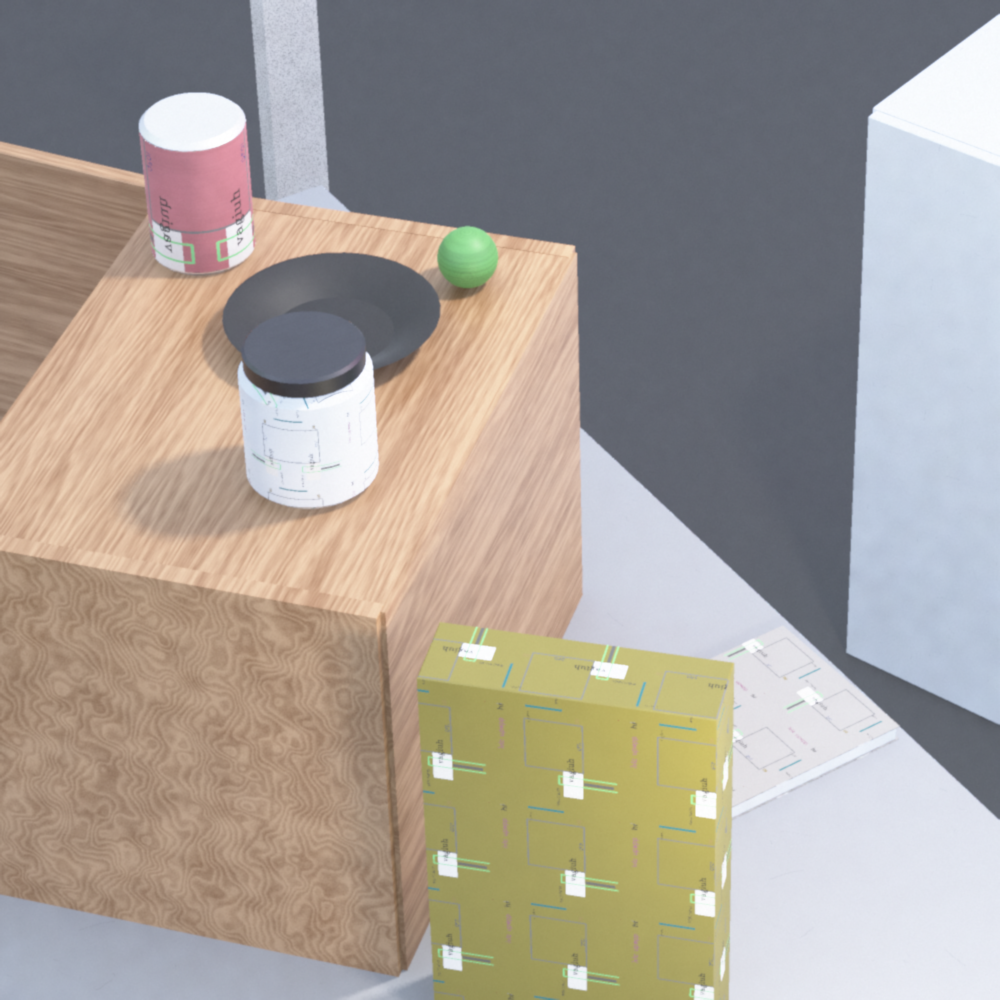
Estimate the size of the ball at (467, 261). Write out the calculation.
Actual size ≈ 4.2 cm
Endpoints: (467, 227), (467, 287)
Apparent size = 287 - 227 = 60 px
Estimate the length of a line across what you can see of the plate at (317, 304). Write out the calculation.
Actual size ≈ 14.8 cm
Endpoints: (231, 294), (438, 320)
Apparent size = √((438 - 231)² + (320 - 294)²) = 209 px
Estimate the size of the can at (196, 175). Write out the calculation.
Actual size ≈ 12.7 cm
Endpoints: (189, 93), (205, 274)
Apparent size = √((205 - 189)² + (274 - 93)²) = 182 px
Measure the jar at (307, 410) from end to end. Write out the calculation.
Actual size ≈ 12.6 cm
Endpoints: (301, 312), (313, 508)
Apparent size = √((313 - 301)² + (508 - 312)²) = 196 px
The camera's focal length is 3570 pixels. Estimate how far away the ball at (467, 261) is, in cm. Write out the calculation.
Depth = focal length × actual size / apparent size = 3570 × 4.2 / 60 = 249.9 cm
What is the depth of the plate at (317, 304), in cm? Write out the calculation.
Depth = focal length × actual size / apparent size = 3570 × 14.8 / 209 = 252.8 cm
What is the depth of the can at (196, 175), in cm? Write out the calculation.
Depth = focal length × actual size / apparent size = 3570 × 12.7 / 182 = 249.1 cm
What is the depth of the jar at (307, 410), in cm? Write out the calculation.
Depth = focal length × actual size / apparent size = 3570 × 12.6 / 196 = 229.5 cm
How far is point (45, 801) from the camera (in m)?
2.405
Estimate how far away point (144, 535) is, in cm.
228.5
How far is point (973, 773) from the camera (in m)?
3.749
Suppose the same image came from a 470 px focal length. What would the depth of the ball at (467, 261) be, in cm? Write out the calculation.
Depth = focal length × actual size / apparent size = 470 × 4.2 / 60 = 32.9 cm
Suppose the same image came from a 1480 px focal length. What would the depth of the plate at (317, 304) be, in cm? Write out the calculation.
Depth = focal length × actual size / apparent size = 1480 × 14.8 / 209 = 104.8 cm
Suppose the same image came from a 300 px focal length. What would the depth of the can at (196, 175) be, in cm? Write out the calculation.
Depth = focal length × actual size / apparent size = 300 × 12.7 / 182 = 20.9 cm
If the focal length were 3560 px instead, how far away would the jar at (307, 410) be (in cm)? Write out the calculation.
Depth = focal length × actual size / apparent size = 3560 × 12.6 / 196 = 228.9 cm
